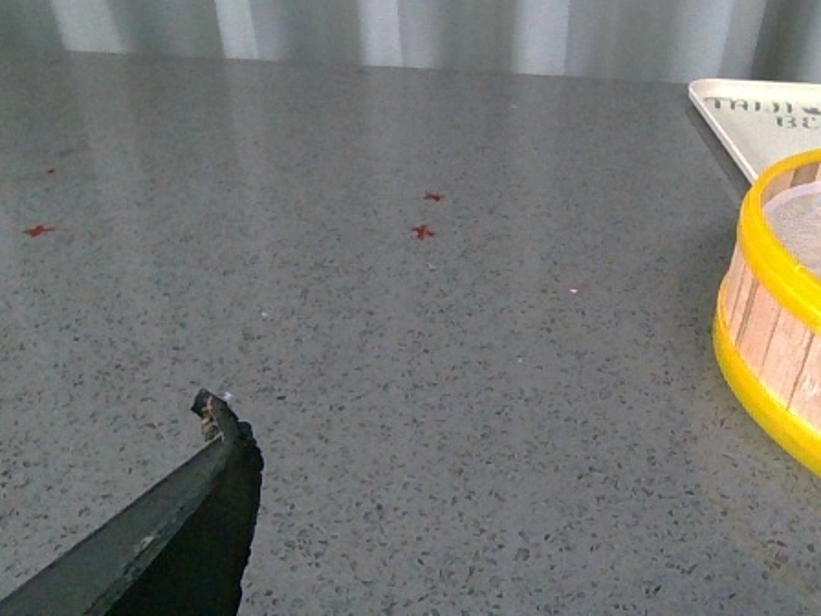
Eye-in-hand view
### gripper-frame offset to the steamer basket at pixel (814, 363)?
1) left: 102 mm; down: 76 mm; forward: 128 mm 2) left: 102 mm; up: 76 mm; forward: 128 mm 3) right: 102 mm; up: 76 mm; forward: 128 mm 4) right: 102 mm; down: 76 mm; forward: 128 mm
4)

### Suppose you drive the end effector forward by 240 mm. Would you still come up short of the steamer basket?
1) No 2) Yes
1)

